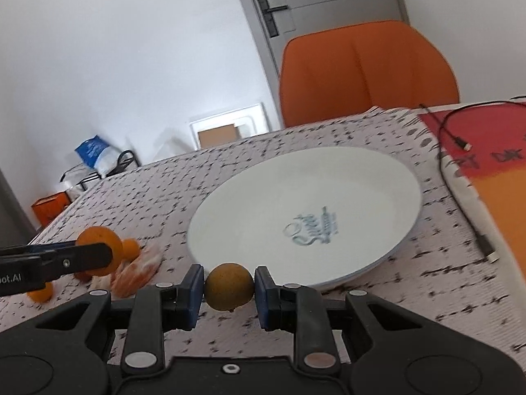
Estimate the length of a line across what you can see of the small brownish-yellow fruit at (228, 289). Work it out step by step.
Physical size: about 2.0 cm
Opposite edges: (228, 263), (228, 310)
Size in pixels = 310 - 263 = 47 px
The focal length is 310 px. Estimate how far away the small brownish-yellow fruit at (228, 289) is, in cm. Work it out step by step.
Depth = focal length * physical size / size in pixels = 310 * 2.0 / 47 = 13.2 cm
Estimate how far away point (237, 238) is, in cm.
29.0
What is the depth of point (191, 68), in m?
1.703
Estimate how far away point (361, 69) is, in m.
0.702
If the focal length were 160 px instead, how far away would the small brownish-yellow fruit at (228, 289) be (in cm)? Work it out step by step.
Depth = focal length * physical size / size in pixels = 160 * 2.0 / 47 = 6.8 cm
